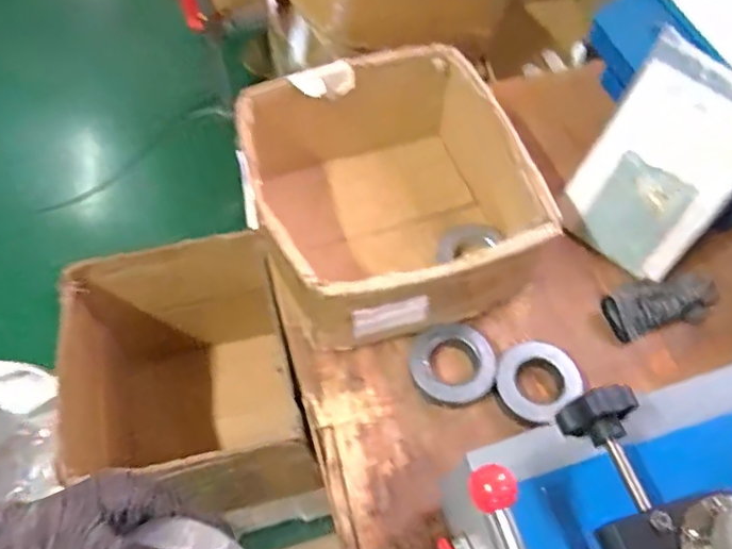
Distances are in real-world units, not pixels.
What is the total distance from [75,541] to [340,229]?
595 millimetres

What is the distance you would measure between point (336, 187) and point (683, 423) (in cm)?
53.0

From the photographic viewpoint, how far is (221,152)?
1981mm

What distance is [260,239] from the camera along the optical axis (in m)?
0.88

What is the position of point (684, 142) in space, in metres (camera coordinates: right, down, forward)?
(0.404, -0.168, 0.771)

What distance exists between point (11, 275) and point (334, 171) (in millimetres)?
1229

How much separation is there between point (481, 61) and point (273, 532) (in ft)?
3.27

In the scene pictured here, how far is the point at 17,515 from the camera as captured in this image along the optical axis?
337 millimetres

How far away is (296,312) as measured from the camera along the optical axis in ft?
2.58

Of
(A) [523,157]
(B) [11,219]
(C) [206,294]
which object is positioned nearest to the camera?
(A) [523,157]

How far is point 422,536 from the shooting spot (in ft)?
2.22

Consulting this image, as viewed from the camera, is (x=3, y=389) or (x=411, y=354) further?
(x=3, y=389)

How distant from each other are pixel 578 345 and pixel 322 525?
692 mm

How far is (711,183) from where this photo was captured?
2.521 feet

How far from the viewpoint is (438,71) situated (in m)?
0.81

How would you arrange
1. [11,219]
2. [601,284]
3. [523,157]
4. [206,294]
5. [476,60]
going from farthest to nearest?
[11,219], [476,60], [206,294], [601,284], [523,157]

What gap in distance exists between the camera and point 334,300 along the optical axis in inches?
25.81

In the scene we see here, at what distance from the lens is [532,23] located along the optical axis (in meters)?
1.29

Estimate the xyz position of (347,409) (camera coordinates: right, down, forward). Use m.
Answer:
(-0.023, 0.165, 0.741)

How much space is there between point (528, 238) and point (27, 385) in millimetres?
734

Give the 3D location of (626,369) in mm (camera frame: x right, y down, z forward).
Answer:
(329, 120, 770)

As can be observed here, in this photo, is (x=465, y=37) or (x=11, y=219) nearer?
(x=465, y=37)

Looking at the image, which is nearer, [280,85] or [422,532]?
[422,532]
